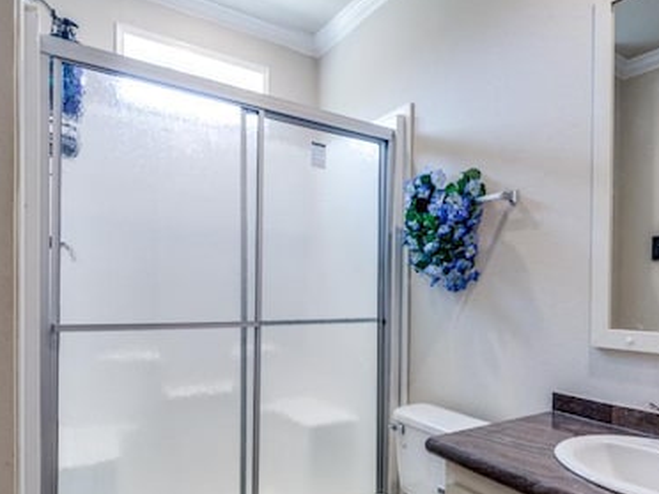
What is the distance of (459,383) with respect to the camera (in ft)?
6.00

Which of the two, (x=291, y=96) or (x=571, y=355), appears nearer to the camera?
(x=571, y=355)

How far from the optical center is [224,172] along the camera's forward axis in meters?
1.85

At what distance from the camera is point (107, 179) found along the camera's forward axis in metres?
1.66

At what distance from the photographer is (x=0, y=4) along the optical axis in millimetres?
1368

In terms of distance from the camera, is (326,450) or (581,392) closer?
(581,392)

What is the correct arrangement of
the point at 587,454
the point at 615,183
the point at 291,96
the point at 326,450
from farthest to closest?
the point at 291,96 → the point at 326,450 → the point at 615,183 → the point at 587,454

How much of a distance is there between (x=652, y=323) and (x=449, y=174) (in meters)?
0.99

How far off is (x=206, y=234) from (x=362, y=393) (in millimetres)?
998

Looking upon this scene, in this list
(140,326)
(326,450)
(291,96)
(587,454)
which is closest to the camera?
(587,454)

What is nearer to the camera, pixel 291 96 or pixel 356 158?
pixel 356 158

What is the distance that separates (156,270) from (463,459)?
1211mm

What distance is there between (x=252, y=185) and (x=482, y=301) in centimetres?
101

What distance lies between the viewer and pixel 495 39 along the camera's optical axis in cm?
184

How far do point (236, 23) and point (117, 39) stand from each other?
0.65 metres

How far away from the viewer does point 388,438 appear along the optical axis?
2111mm

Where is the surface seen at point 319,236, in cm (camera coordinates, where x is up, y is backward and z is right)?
(3, -207, -3)

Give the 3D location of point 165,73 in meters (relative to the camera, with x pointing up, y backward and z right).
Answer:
(0.58, -1.74, -0.55)

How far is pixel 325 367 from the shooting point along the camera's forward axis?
2.01 meters

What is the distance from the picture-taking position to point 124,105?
1.71 m

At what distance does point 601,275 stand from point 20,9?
185cm

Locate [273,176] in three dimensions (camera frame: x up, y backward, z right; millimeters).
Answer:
(274, -1969, -217)

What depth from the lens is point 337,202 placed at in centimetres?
214
